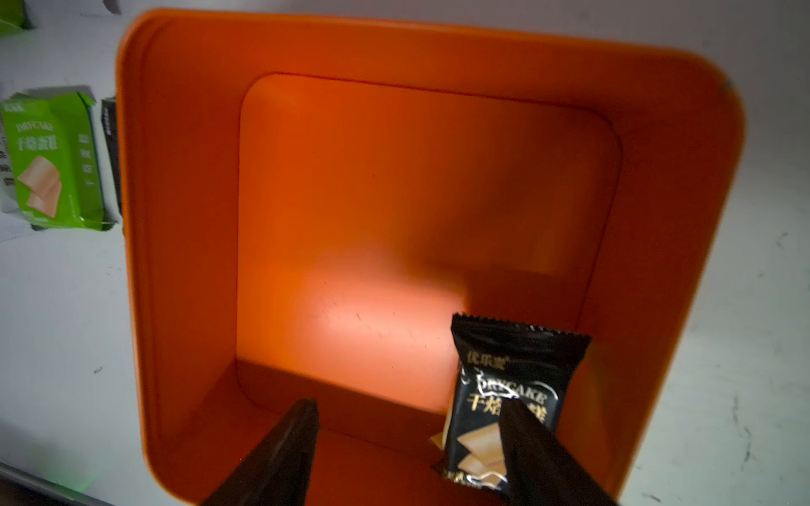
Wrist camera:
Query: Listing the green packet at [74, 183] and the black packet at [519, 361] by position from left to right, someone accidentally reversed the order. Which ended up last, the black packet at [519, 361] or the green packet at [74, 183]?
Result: the green packet
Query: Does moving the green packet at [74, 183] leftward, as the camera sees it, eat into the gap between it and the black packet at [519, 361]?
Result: no
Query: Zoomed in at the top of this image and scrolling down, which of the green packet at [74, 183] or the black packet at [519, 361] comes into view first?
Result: the green packet
